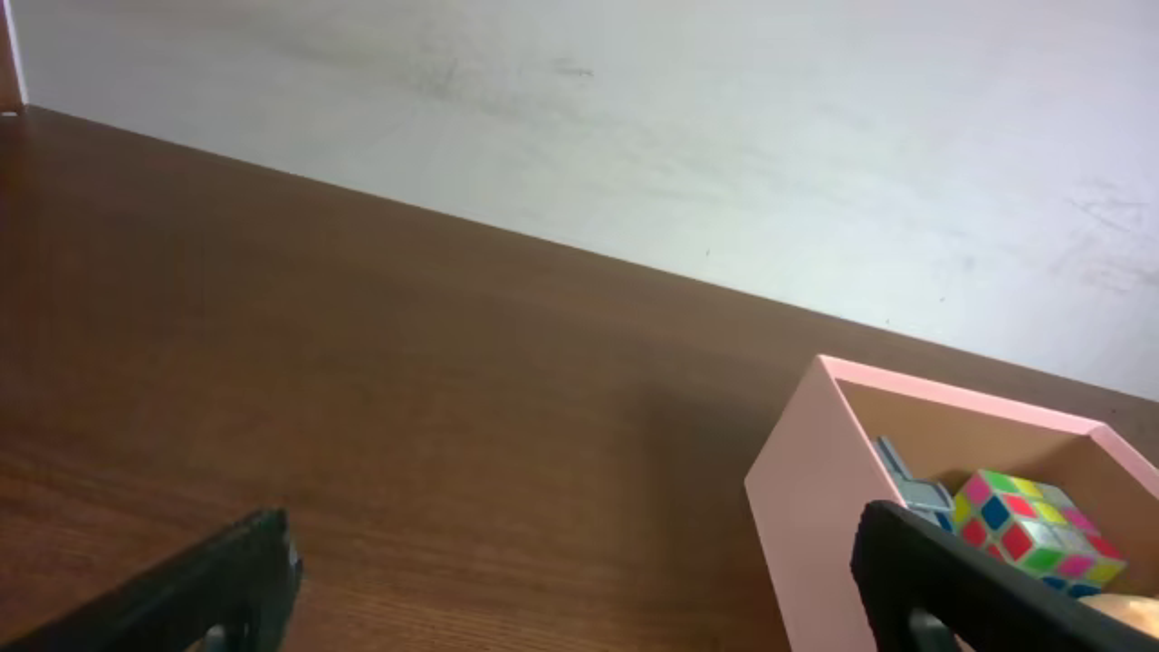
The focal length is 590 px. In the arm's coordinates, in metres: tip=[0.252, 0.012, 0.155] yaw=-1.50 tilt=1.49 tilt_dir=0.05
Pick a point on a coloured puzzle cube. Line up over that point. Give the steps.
Coloured puzzle cube: pixel (1020, 518)
Where the gripper would land: below the image
Gap right in the image ≈ 0.279 m
Gap up in the image ≈ 0.157 m
Image right, in the arm's axes = (cos(yaw), sin(yaw)) = (cos(-1.50), sin(-1.50)) = (0.071, -0.997)
Image up, in the arm's axes = (-sin(yaw), cos(yaw)) = (0.997, 0.071)
Move = gap right · image right + gap up · image up = 0.279 · (0.071, -0.997) + 0.157 · (0.997, 0.071) = (0.176, -0.267) m
Target = tip + move = (0.252, 0.012) + (0.176, -0.267) = (0.428, -0.255) m
Distance to move = √(0.176² + (-0.267)²) = 0.320 m
Already lined up (within 0.02 m)? 0.320 ≥ 0.02, so no
